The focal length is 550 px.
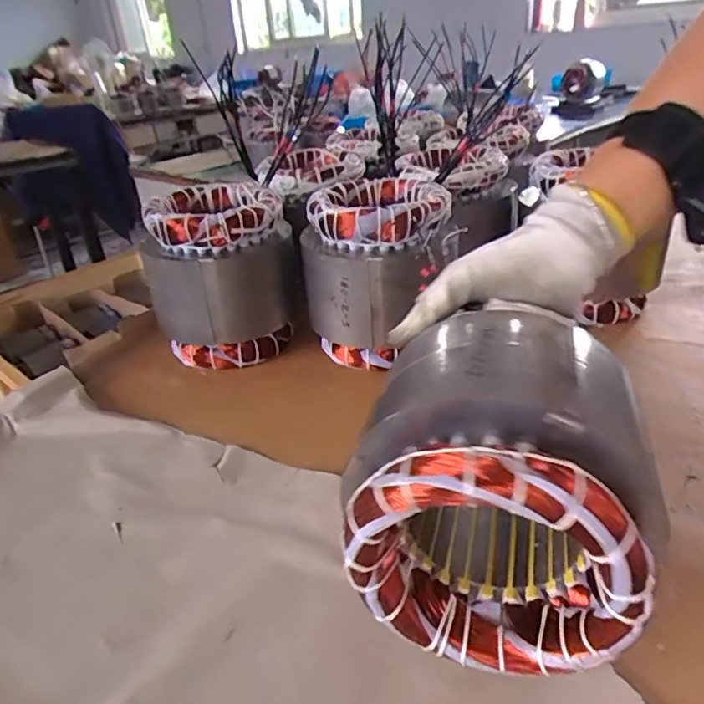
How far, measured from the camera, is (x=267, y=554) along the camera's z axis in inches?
14.00

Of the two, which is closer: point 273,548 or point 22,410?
point 273,548

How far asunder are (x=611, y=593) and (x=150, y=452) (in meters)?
0.36

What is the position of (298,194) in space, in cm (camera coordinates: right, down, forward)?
(-6.2, -18.4, 64.2)

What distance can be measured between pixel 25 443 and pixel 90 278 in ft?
4.98

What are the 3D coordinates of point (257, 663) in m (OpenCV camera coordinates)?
(-0.051, 0.166, 0.292)

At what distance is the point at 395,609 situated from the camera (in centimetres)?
26.9

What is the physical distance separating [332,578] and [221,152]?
7.662ft

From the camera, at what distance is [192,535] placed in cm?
38.0

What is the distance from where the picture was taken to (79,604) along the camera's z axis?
0.34 m

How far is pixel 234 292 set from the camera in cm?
53.4

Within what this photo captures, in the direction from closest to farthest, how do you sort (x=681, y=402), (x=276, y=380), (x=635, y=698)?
(x=635, y=698) < (x=681, y=402) < (x=276, y=380)

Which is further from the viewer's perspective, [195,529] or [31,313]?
[31,313]

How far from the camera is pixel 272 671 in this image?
0.940ft

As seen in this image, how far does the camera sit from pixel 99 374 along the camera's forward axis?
571 millimetres

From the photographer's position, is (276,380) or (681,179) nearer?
(681,179)

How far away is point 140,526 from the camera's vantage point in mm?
388

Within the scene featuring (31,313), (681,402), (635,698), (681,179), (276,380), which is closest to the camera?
(635,698)

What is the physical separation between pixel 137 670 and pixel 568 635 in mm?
223

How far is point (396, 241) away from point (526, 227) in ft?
0.52

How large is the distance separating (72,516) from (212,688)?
0.19m

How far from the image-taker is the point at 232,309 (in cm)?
54.2

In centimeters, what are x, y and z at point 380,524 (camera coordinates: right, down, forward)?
(1.2, 7.4, 23.5)
